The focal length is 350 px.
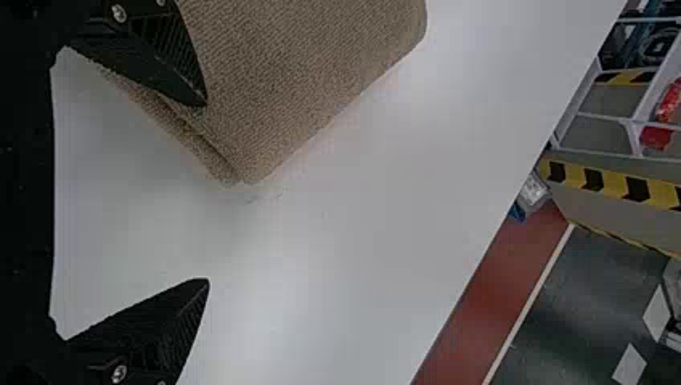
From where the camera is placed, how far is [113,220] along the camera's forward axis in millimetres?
209

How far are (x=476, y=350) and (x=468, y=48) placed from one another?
8.385ft

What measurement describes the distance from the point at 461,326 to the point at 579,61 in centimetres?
211.0

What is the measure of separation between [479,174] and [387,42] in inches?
8.51

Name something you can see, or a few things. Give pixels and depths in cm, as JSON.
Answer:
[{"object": "towel", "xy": [305, 72], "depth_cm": 21.3}]

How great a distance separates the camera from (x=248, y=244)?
0.859 ft

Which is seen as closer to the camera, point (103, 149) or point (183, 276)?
point (103, 149)

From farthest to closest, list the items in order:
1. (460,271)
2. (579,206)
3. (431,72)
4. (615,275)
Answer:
(615,275) > (579,206) > (460,271) > (431,72)

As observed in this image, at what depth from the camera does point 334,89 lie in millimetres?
228

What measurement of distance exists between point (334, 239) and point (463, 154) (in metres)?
0.171

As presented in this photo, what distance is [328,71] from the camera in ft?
0.725

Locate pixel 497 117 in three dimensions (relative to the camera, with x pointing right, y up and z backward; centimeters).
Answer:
(16.8, 8.2, -38.7)

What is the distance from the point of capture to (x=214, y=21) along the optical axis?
0.179m

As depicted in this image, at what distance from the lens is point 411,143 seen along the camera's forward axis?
1.074 feet

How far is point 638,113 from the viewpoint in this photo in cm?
146.7

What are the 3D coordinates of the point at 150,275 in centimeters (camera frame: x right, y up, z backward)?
(-12.9, -5.6, -22.9)

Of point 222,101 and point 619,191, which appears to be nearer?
point 222,101

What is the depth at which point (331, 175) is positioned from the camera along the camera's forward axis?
287mm
